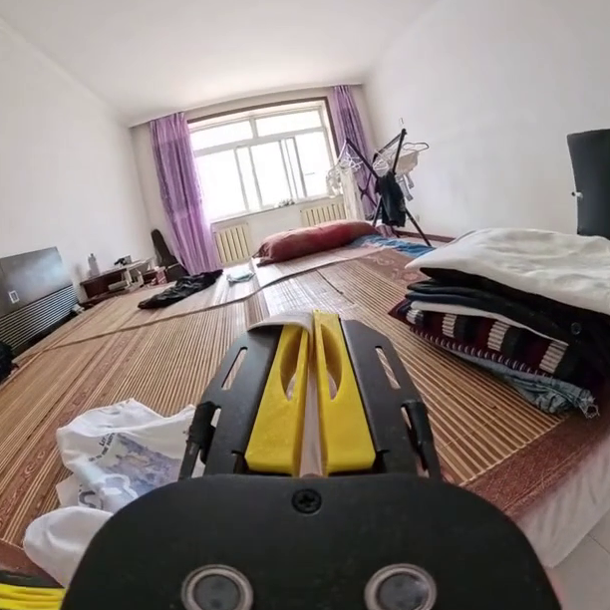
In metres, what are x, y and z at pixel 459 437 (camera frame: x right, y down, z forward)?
(0.210, 0.186, 0.331)

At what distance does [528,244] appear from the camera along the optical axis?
483 millimetres

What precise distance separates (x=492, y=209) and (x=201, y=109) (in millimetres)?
4928

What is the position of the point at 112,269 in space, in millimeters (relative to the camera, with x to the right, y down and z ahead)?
(-2041, -329, 2557)

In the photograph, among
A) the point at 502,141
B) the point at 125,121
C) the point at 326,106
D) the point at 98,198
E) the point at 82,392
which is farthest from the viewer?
the point at 326,106

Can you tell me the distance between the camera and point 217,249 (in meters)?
4.827

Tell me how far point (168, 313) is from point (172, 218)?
12.404 ft

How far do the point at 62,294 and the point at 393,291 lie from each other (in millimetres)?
2629

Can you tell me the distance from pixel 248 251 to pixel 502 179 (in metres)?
4.066

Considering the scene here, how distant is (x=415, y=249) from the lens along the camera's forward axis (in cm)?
123.1

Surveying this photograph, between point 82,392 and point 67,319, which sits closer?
point 82,392

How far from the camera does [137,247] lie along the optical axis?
149.60 inches

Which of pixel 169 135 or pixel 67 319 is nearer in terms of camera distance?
pixel 67 319

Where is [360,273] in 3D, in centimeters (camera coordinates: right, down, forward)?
(22.6, -12.6, 113.1)

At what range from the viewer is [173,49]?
7.560 feet

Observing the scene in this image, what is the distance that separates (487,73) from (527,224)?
1.669m

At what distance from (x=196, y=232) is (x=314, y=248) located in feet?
11.474

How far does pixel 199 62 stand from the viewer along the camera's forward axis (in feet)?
9.035

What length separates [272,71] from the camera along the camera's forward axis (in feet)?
11.296

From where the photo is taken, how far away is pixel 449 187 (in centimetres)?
325.0

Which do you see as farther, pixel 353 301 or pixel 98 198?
pixel 98 198

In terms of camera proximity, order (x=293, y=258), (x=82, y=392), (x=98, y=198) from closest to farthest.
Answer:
1. (x=82, y=392)
2. (x=293, y=258)
3. (x=98, y=198)

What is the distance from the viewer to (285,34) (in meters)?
2.572
